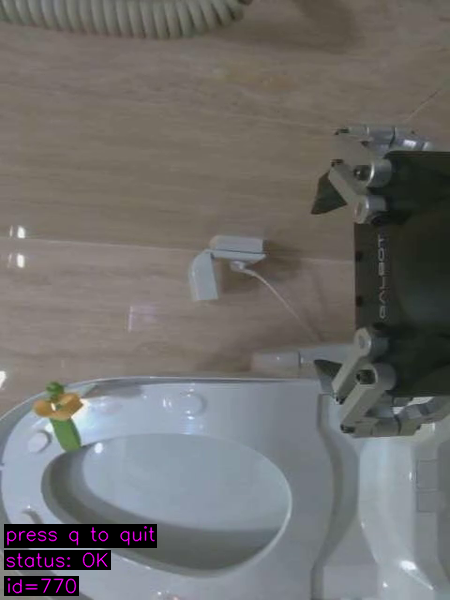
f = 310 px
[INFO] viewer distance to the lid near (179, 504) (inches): 20
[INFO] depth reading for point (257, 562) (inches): 17
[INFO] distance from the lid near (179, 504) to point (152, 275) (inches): 20
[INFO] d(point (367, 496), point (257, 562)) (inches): 6
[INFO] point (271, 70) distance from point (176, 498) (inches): 24
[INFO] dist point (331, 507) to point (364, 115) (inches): 21
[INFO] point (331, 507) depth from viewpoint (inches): 18
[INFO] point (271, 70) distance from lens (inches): 10
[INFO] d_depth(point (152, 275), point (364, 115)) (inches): 19
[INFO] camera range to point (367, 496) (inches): 19
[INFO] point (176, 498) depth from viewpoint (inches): 20
